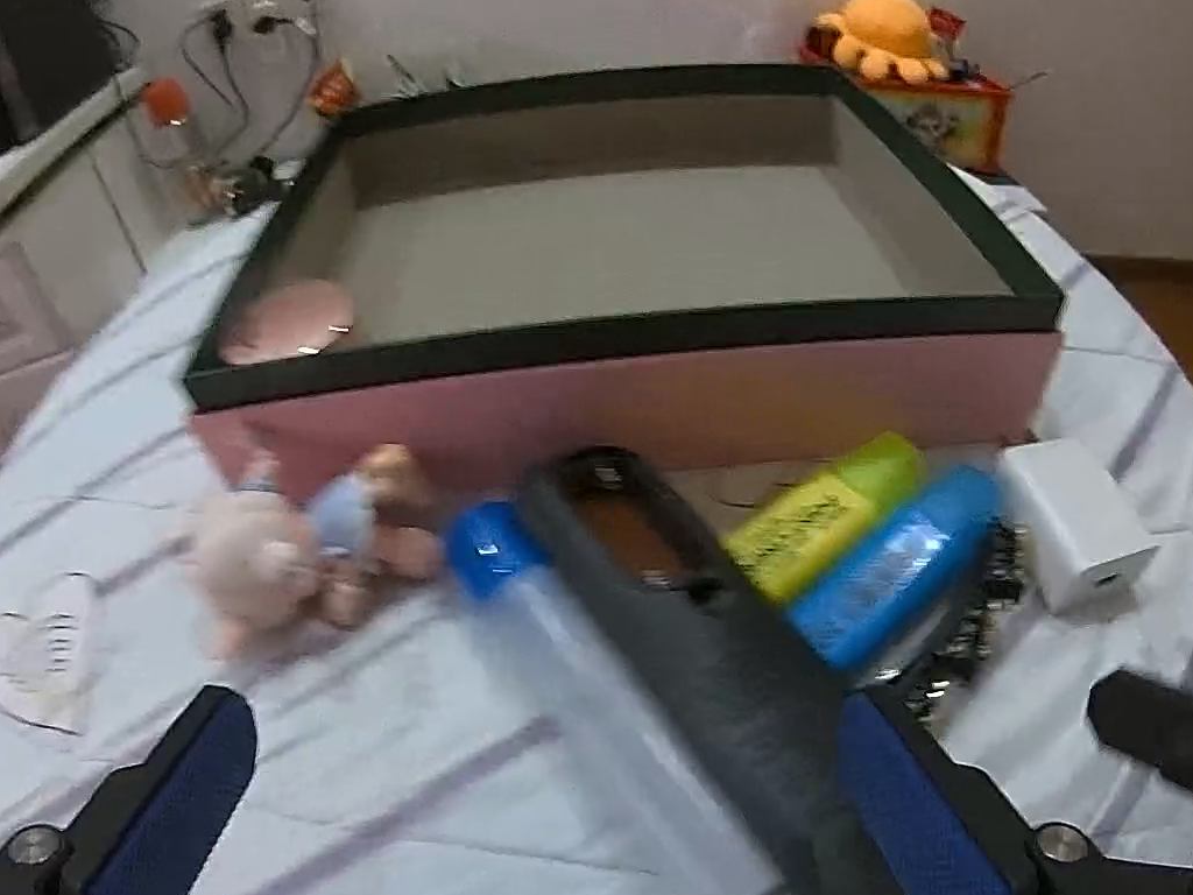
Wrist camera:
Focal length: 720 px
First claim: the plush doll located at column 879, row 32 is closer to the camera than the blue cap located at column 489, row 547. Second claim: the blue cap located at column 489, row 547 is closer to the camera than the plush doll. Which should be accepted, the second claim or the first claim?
The second claim.
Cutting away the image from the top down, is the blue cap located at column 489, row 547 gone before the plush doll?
No.
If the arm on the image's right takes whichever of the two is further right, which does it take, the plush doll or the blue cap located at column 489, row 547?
The plush doll.
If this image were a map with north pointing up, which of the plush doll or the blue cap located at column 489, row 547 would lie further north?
The plush doll.
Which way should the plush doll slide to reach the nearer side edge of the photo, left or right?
Right.
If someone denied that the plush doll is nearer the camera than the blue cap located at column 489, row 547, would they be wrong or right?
Right.
